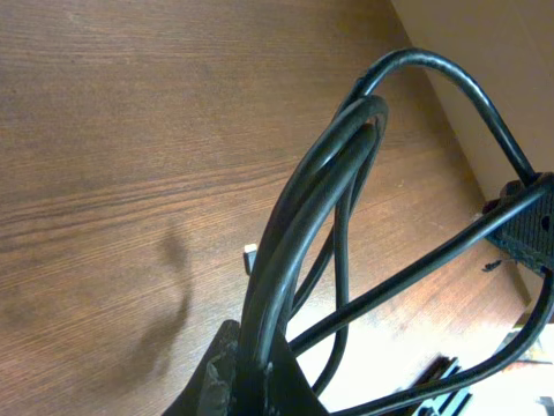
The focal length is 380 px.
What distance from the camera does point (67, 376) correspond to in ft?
0.918

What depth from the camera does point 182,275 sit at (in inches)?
14.21

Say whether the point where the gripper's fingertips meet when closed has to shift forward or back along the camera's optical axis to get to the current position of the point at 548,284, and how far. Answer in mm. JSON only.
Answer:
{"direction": "forward", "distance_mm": 66}

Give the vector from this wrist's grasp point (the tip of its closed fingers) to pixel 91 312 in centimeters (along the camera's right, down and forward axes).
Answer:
(-14.8, 5.3, 20.8)

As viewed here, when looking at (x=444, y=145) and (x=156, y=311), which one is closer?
(x=156, y=311)

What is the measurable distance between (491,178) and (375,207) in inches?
14.61

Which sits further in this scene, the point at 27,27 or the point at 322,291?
the point at 322,291

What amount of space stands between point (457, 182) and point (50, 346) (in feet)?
2.407

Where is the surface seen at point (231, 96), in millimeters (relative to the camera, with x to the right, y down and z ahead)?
(-58, -140, 470)

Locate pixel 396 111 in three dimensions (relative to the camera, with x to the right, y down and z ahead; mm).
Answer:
(219, -178, 703)

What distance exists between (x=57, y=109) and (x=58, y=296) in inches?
6.75

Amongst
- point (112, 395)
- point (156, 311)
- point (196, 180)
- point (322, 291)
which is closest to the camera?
point (112, 395)

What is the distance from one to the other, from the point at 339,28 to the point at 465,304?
20.77 inches

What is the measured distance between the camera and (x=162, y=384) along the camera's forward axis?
319mm

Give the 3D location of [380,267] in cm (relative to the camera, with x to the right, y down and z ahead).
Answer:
(14.6, 8.4, 54.0)

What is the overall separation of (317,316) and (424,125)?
0.486 metres

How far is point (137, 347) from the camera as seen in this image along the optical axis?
0.317 meters

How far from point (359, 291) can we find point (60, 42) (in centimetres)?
44.6

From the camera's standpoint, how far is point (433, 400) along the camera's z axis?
18.91 inches

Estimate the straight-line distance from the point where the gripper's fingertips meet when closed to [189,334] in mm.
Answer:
277

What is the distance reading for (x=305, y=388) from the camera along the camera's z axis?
0.062 m

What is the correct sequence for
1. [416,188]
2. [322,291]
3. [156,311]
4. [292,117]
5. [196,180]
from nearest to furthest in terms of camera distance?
1. [156,311]
2. [196,180]
3. [322,291]
4. [292,117]
5. [416,188]

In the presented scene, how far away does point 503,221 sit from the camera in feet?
0.476

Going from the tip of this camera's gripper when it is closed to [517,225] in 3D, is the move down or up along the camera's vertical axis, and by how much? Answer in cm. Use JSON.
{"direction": "up", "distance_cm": 2.7}

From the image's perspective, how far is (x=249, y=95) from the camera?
491 mm

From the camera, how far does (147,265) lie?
1.124 ft

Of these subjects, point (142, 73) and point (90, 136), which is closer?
point (90, 136)
